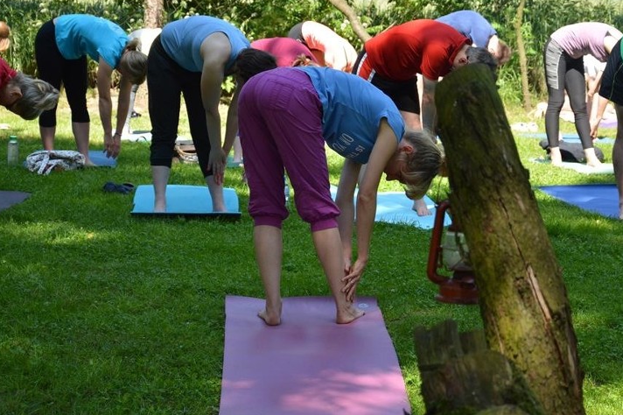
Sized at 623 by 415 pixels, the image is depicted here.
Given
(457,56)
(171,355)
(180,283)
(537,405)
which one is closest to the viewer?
(537,405)

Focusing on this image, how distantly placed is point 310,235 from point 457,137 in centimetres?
367

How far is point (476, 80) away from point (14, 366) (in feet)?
6.98

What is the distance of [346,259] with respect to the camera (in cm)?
449

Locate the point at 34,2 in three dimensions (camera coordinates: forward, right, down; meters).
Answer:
(15.12, -4.41, -3.27)

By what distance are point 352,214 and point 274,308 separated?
87cm

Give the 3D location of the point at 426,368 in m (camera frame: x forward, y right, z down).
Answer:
(2.02, 0.25, 0.35)

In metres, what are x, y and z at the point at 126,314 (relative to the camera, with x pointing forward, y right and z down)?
(4.13, -0.81, 0.47)

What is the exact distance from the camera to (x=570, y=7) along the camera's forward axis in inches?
601

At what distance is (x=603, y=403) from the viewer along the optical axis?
3.23m

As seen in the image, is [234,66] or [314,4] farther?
[314,4]

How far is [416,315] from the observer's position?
4262 mm

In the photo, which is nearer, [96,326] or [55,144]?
[96,326]

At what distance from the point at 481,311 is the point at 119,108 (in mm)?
5275

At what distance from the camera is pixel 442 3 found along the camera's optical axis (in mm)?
14008

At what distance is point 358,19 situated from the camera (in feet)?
41.9

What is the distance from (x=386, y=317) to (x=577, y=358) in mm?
2061

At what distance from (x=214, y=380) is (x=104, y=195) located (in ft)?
12.4

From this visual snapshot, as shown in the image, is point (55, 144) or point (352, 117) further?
point (55, 144)

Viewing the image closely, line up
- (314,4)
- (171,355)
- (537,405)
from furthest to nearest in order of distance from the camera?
(314,4), (171,355), (537,405)

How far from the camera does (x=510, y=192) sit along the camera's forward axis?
2154 mm

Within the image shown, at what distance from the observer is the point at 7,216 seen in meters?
6.02

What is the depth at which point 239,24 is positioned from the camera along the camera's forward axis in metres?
14.2
